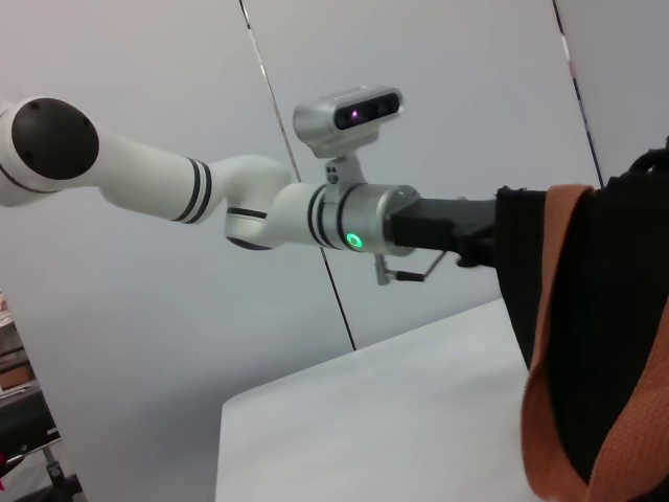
the point at [142, 268] distance to camera = 0.807 metres.
the point at [172, 41] distance to camera = 0.787 metres.
Euclidean the point at [46, 263]–the point at [142, 268] = 0.114 metres.
3D distance between the point at [172, 41] and the point at [229, 114] = 0.109 metres.
